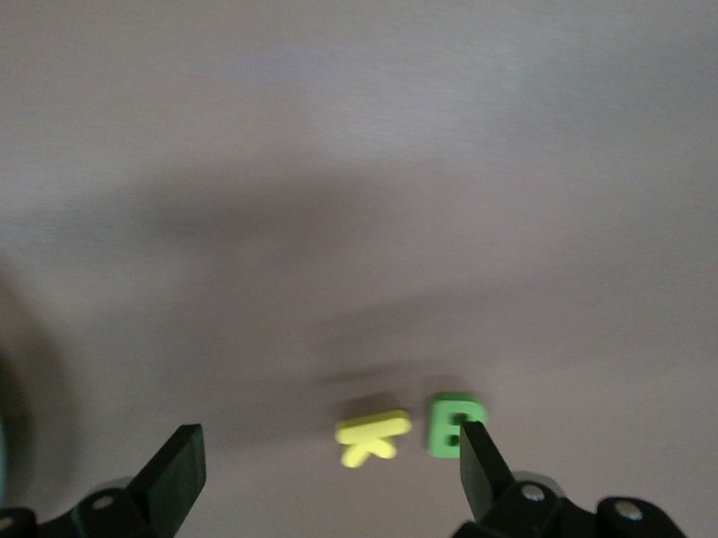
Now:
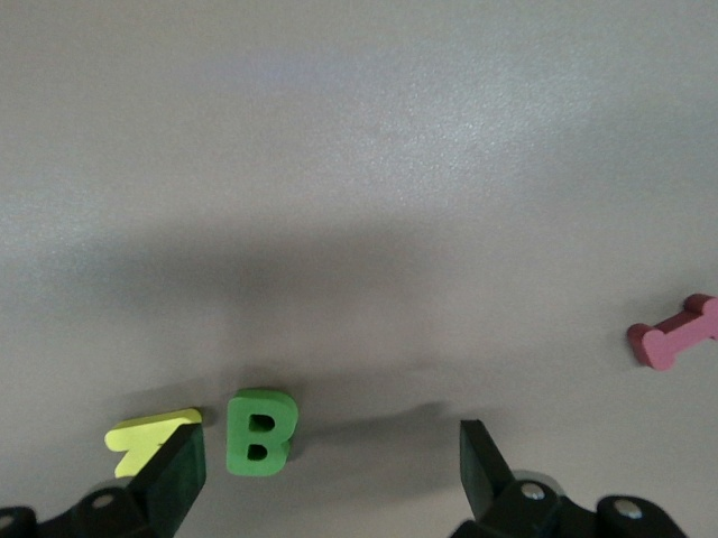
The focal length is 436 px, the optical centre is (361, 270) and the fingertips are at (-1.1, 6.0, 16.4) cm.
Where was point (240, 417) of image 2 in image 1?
[444, 414]
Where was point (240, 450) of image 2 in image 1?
[441, 439]
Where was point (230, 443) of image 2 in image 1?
[434, 434]
